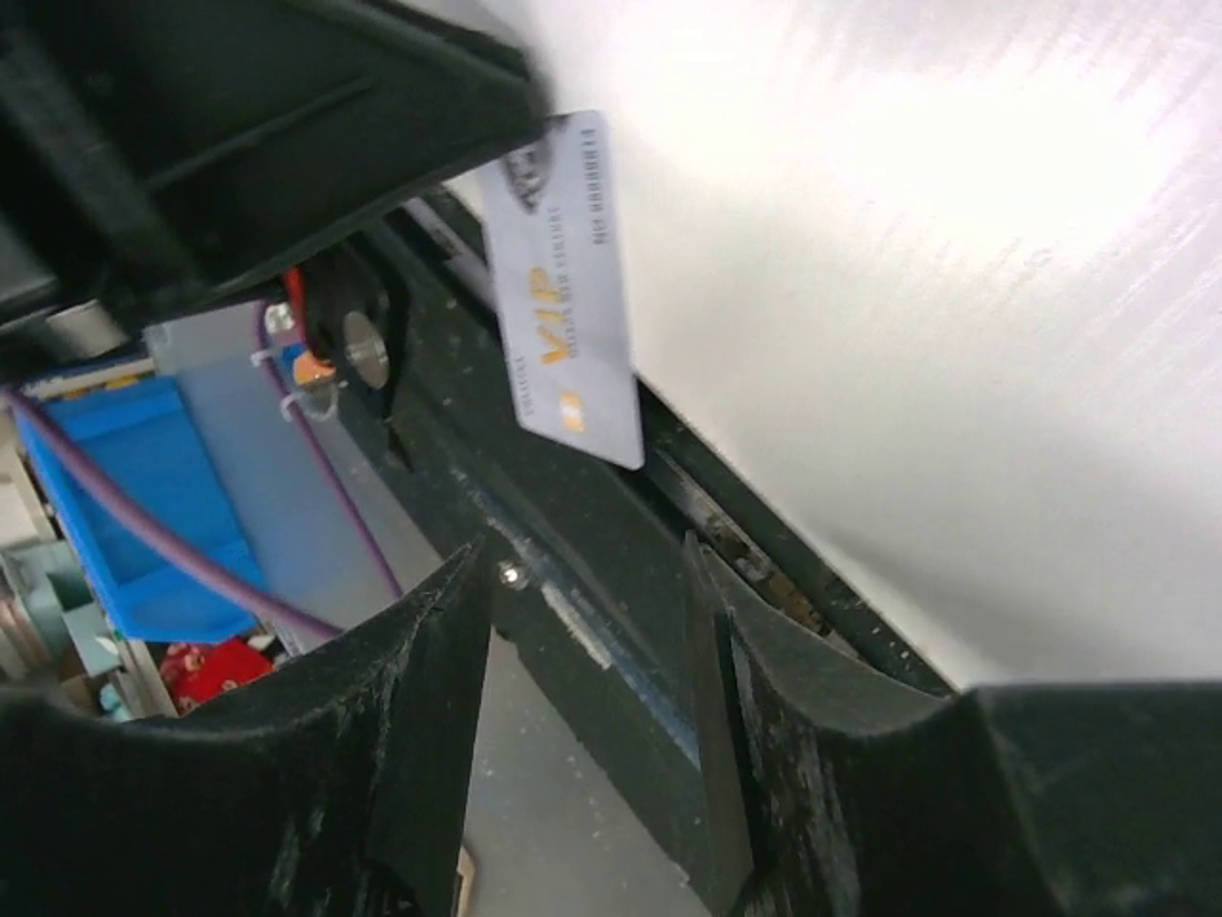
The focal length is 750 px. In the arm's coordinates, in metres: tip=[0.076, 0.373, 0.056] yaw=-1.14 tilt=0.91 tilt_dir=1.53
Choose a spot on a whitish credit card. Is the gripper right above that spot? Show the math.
Whitish credit card: pixel (548, 201)
Where the gripper would land: (737, 483)
Gap right in the picture ≈ -0.059 m
Gap up in the picture ≈ 0.057 m
Picture right, in the arm's axes = (cos(yaw), sin(yaw)) = (cos(-1.14), sin(-1.14)) = (0.418, -0.909)
Picture up, in the arm's axes = (-sin(yaw), cos(yaw)) = (0.909, 0.418)
Move = gap right × picture right + gap up × picture up = -0.059 × (0.418, -0.909) + 0.057 × (0.909, 0.418) = (0.027, 0.077) m
New position = tip + move = (0.076, 0.373) + (0.027, 0.077) = (0.103, 0.450) m
Distance to move = √(0.027² + 0.077²) = 0.082 m
Lined up (within 0.02 m)? 0.082 ≥ 0.02, so no
